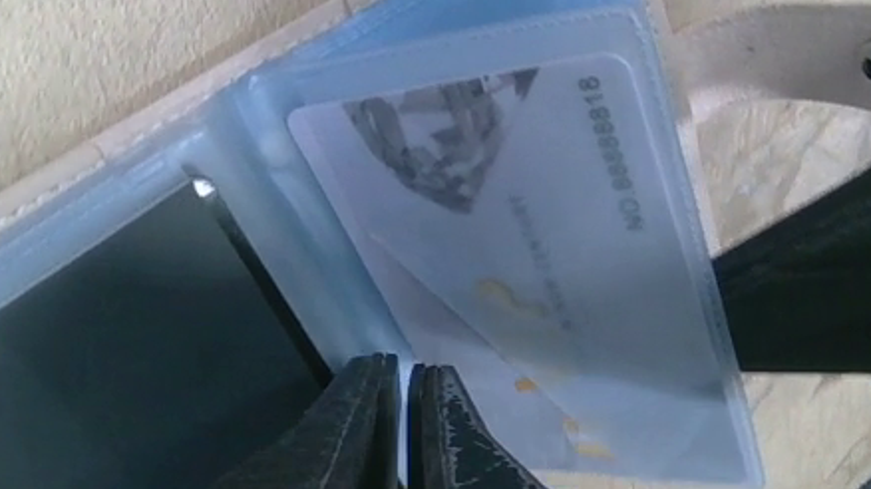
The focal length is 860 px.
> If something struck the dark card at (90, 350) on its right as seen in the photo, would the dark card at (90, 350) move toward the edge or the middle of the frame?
the edge
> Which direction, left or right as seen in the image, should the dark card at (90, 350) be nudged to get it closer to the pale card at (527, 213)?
right
